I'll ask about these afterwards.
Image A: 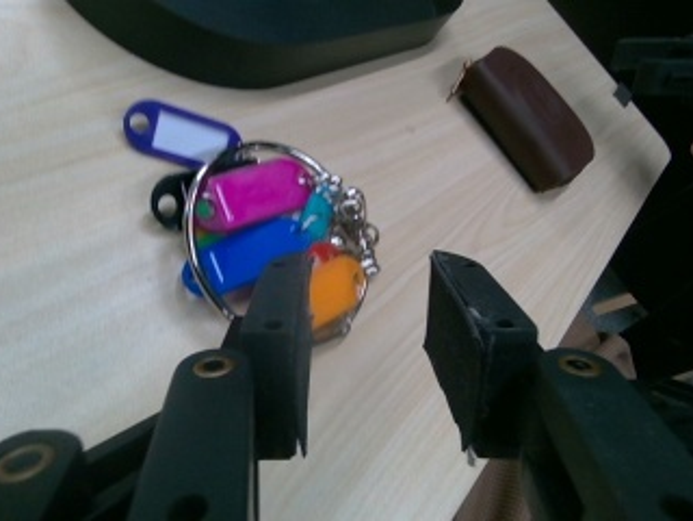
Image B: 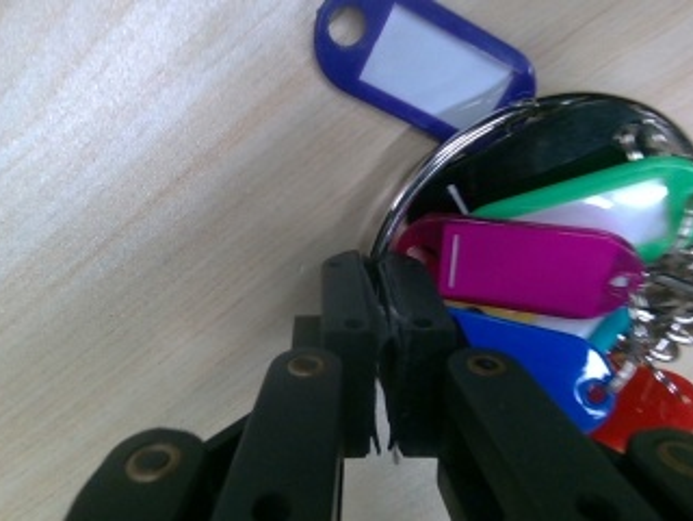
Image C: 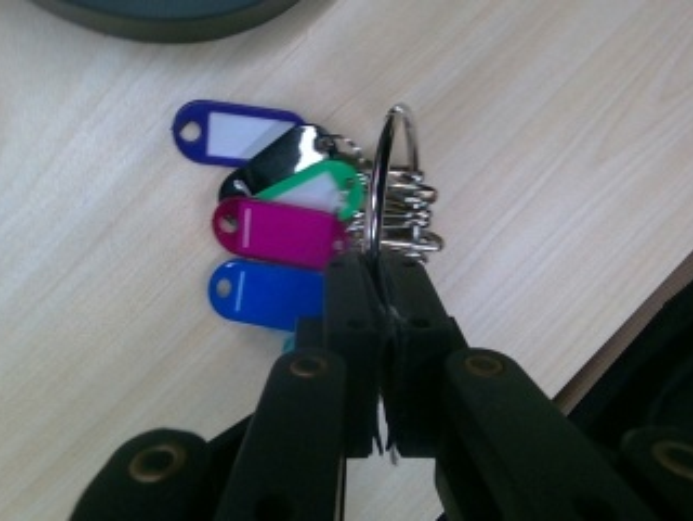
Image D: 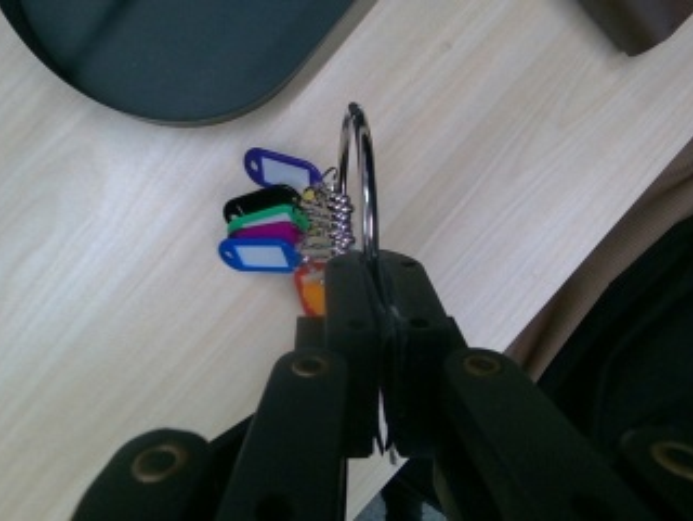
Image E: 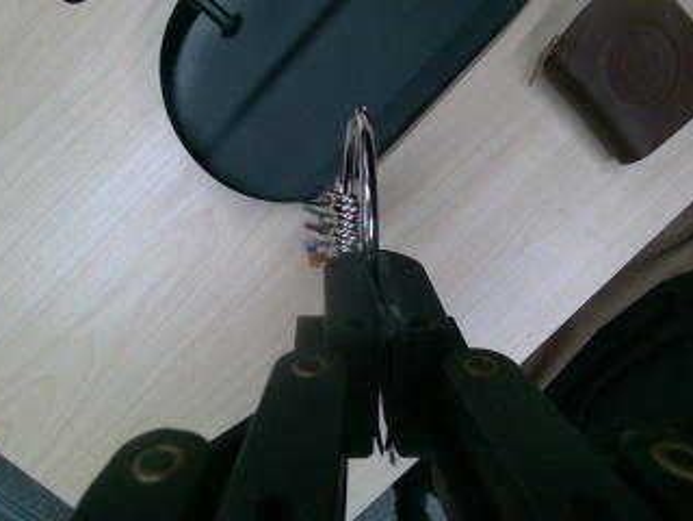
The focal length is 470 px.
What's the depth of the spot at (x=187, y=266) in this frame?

about 0.326m

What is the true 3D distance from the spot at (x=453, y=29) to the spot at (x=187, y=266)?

about 0.246m

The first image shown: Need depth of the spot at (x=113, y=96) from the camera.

about 0.185m

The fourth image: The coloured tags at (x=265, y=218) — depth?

about 0.220m

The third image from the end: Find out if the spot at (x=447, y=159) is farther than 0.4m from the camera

nope

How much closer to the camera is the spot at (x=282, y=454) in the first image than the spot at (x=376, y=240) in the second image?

0.025m

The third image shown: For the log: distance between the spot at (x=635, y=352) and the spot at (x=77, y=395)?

about 0.316m

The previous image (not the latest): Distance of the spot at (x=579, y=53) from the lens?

about 0.274m

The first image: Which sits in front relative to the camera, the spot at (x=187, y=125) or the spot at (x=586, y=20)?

the spot at (x=187, y=125)

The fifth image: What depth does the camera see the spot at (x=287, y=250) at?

about 0.335m

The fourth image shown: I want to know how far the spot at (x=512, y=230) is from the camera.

about 0.283m

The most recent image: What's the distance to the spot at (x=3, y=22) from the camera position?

about 0.282m

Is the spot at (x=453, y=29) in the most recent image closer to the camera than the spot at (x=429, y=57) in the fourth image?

nope

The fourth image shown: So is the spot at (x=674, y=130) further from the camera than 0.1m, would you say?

yep

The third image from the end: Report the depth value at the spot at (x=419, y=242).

about 0.172m

